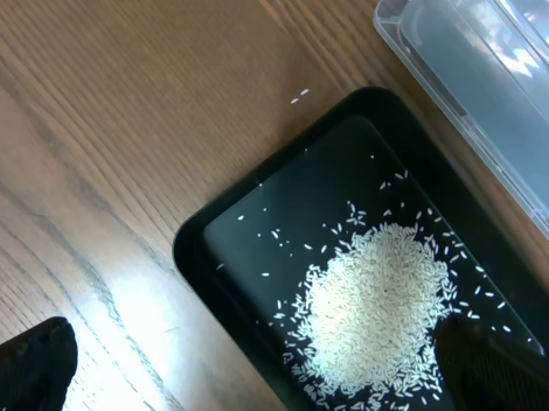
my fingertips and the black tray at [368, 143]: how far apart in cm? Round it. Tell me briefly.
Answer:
approx 23 cm
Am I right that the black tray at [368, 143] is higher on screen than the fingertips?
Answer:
yes
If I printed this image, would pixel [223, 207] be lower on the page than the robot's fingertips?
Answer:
no
